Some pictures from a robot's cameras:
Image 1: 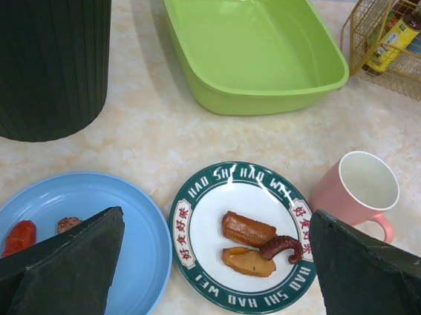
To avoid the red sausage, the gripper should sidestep right.
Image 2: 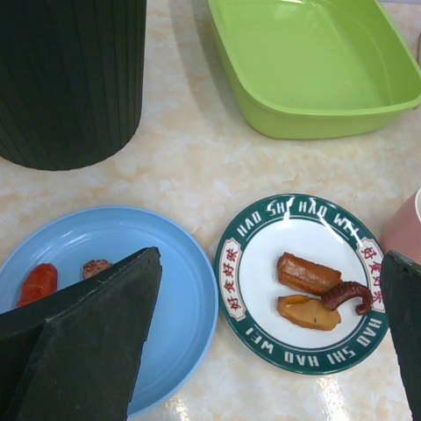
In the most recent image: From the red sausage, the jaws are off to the right as seen in the photo.
